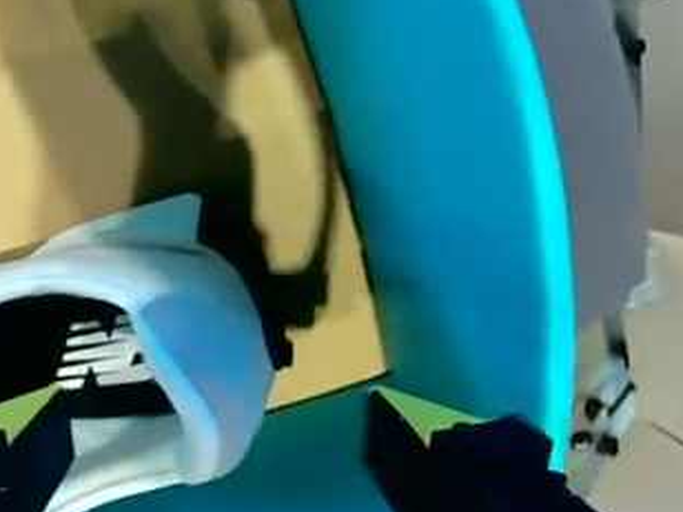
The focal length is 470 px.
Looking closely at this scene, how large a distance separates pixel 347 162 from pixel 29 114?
152mm

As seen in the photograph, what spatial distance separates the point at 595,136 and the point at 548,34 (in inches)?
2.89

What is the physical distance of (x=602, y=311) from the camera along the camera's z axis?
31.0 cm

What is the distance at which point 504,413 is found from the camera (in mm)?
139

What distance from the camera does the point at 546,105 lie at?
0.095 meters

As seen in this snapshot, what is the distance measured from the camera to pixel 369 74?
160mm

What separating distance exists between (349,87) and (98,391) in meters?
0.160

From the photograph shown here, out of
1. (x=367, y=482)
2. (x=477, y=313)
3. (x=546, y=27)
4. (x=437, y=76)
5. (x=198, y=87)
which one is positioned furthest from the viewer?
(x=546, y=27)

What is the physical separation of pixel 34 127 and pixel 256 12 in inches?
4.68

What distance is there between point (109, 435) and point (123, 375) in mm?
25

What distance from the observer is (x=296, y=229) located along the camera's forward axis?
221 millimetres

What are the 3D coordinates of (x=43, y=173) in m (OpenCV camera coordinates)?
(-0.135, -0.037, 0.181)

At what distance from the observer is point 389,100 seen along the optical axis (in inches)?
6.02

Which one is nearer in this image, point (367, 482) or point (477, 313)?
point (477, 313)

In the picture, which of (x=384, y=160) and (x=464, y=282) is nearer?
(x=464, y=282)

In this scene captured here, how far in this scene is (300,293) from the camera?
0.228 meters

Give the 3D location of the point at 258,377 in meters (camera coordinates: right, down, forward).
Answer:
(-0.021, 0.033, 0.122)

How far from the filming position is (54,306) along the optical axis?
0.562 feet

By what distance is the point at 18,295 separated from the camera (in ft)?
0.370

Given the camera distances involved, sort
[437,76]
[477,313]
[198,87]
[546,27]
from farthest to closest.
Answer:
[546,27], [198,87], [477,313], [437,76]

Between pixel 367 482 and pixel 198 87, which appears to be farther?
pixel 198 87

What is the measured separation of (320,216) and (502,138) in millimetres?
129

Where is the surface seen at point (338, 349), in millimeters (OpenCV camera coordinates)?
(-1, 48, 239)
